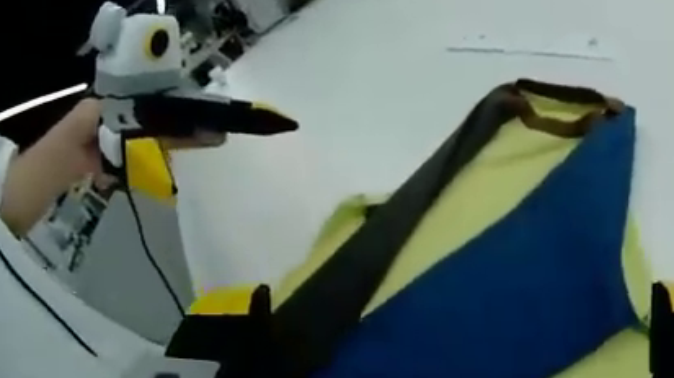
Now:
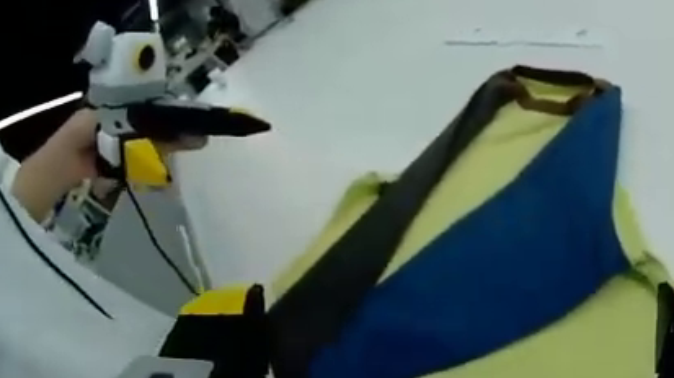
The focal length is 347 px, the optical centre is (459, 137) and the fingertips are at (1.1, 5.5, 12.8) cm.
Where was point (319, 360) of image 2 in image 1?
out of view
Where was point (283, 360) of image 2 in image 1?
[280, 375]
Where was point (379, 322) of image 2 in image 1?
[371, 352]
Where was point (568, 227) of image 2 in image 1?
[572, 268]
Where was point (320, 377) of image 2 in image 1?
out of view
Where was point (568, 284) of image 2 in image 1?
[569, 334]
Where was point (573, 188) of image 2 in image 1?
[580, 220]
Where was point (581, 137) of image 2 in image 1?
[591, 163]
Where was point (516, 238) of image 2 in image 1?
[515, 276]
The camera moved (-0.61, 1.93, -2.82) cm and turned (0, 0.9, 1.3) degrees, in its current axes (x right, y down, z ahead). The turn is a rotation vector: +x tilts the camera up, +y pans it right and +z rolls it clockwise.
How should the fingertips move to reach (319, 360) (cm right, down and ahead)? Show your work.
In image 1: out of view, so can't triangulate
Depth ≈ 23.4 cm
Right of the camera ≈ -12.1 cm
Down from the camera ≈ 19.2 cm
From the fingertips = (right, down, depth) − fingertips = (-12.1, 19.2, 23.4) − (1.1, 5.5, 12.8) = (-13.2, 13.7, 10.6) cm
Is that point where the fingertips would close? no
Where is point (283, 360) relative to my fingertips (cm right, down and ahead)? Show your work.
In image 1: (280, 375)
Lens distortion: too large to triangulate
Depth ≈ 23.5 cm
Right of the camera ≈ -16.0 cm
Down from the camera ≈ 20.3 cm
From the fingertips = (right, down, depth) − fingertips = (-16.0, 20.3, 23.5) − (1.1, 5.5, 12.8) = (-17.1, 14.8, 10.7) cm
Is that point where the fingertips would close? no
